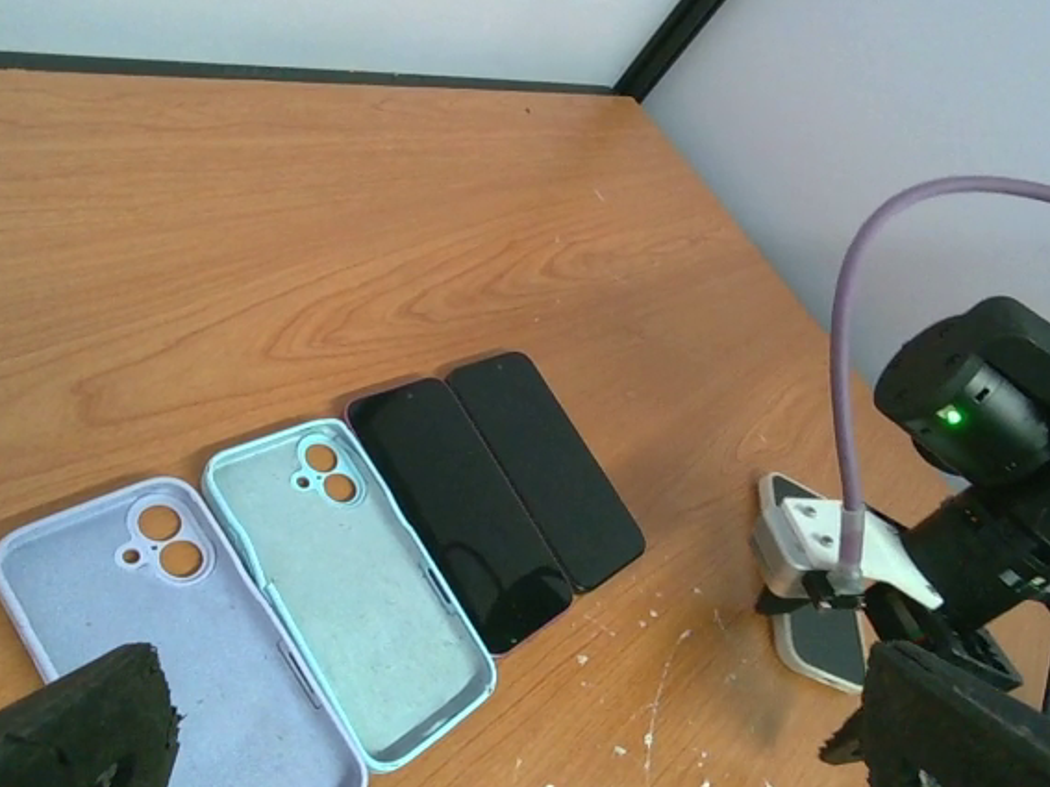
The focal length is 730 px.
**Quick check: is the case near 343,569 too wide for fingers that open to 6 in?
Options: No | Yes**
No

**Give the horizontal direction the case near 343,569 has to move in to be centred in the image.
Options: right | left**
right

